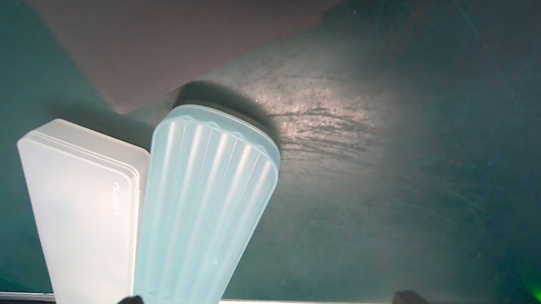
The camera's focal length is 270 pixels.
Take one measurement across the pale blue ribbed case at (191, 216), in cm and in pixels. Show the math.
Actual span: about 7.3 cm
Edge pixels: (144, 199), (250, 237)
Span in pixels = sqrt((250 - 144)^2 + (237 - 199)^2) = 113 px
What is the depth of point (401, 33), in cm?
12.4
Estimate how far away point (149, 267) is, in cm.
21.0
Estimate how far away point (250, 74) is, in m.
0.142
